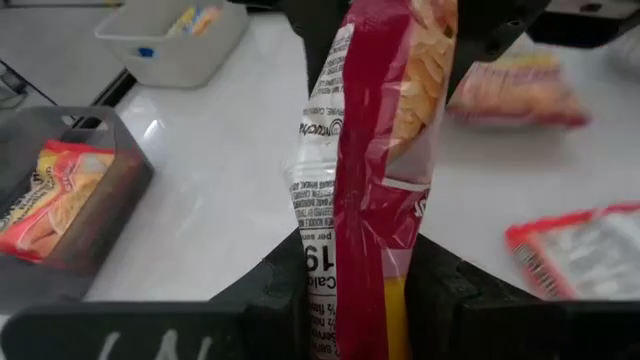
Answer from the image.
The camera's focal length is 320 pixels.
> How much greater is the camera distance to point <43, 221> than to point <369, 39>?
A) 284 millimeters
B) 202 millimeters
B)
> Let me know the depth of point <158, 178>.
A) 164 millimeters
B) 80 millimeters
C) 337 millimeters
C)
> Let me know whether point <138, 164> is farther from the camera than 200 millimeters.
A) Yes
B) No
A)
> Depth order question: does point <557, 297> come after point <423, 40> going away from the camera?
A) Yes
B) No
A)
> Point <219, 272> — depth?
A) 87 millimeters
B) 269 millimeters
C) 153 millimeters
B)
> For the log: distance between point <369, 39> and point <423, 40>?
11 millimeters.
